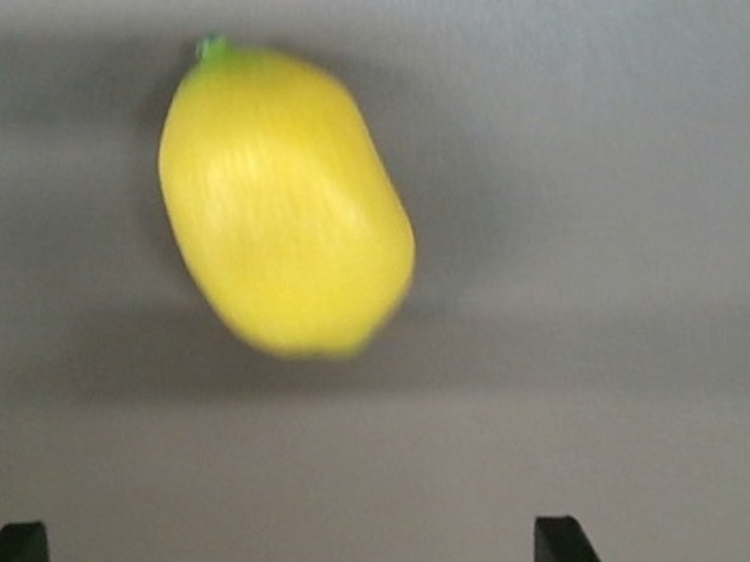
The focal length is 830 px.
* **sideways alignment to the lemon:** 4 mm left
* **gripper-frame vertical shift to the lemon:** 56 mm up
* **the lemon distance along gripper axis:** 57 mm
